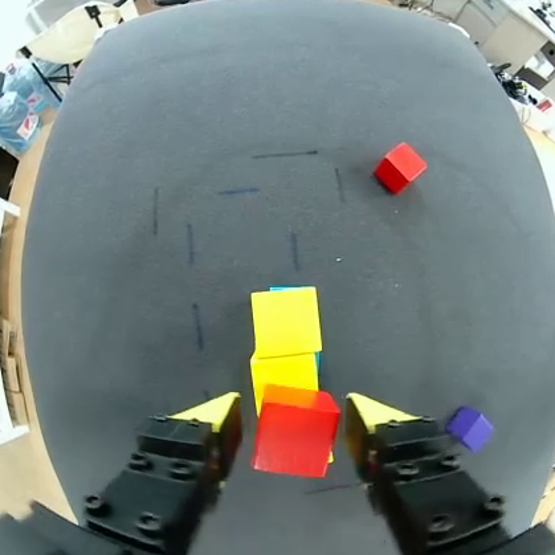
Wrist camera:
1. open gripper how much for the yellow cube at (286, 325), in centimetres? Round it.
3
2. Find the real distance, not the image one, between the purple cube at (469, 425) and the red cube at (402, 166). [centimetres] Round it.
23
